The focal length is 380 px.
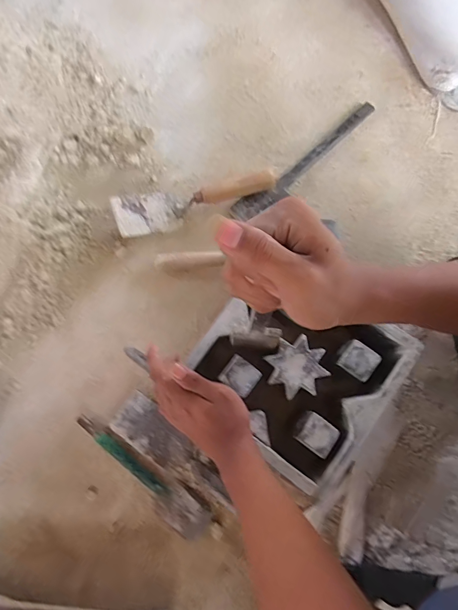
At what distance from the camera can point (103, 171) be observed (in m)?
0.679

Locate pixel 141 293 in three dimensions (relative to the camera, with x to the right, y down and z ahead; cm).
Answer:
(-14.5, -2.0, 63.7)

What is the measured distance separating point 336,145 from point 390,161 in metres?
0.099

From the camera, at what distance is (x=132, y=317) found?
632 mm

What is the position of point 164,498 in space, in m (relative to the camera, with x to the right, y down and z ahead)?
(-0.094, 0.283, 0.562)

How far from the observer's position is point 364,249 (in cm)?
64.4

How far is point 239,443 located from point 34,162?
54.4 cm

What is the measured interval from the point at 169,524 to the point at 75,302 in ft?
1.218

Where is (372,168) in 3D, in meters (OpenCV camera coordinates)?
(0.250, -0.239, 0.670)

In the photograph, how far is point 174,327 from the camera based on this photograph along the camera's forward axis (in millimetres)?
624

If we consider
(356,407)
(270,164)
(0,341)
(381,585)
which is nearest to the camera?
(356,407)

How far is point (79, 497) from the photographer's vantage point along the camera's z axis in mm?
581

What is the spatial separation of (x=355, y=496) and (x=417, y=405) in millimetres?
167

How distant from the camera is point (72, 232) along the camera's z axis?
2.090 ft

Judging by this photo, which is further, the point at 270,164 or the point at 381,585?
the point at 270,164

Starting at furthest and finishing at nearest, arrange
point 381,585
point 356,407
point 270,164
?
point 270,164 > point 381,585 > point 356,407

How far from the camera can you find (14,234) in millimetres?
596

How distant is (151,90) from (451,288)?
65.6 cm

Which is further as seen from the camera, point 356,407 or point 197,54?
point 197,54

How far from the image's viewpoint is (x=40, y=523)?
571 millimetres

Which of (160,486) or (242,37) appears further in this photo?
(242,37)

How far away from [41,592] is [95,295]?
439 mm

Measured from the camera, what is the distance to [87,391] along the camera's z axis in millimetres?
608
